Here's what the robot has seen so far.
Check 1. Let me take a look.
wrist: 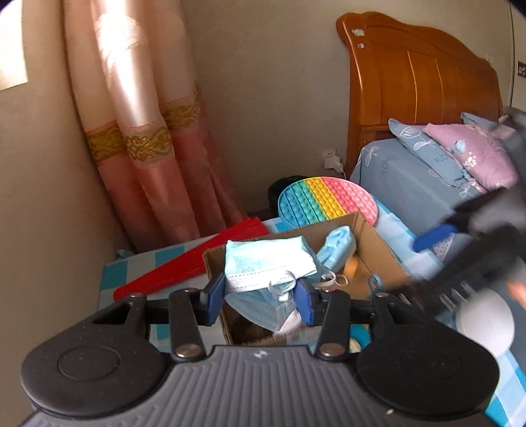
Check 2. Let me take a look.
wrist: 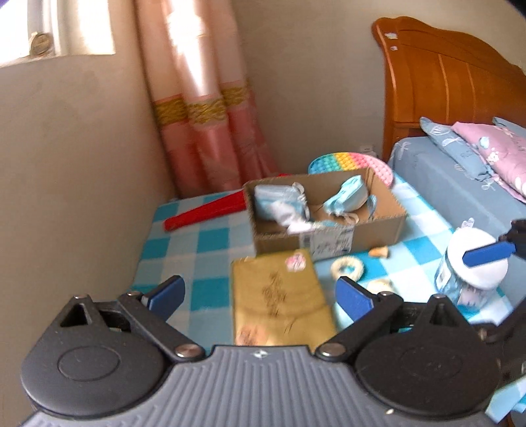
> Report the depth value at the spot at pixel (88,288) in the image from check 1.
313 mm
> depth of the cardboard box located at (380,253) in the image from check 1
301 mm
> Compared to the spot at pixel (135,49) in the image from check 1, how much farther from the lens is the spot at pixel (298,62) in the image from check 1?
629 mm
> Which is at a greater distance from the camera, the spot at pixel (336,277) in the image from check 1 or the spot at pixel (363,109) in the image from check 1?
the spot at pixel (363,109) in the image from check 1
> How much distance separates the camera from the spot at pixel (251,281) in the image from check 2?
256 mm
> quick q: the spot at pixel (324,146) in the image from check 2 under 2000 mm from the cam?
yep
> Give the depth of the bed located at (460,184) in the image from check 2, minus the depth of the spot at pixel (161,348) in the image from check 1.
367 mm
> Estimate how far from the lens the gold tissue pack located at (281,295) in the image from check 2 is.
236 mm
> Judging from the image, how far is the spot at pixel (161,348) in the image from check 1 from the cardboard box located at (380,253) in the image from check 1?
320 mm
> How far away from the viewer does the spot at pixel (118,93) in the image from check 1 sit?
303 mm
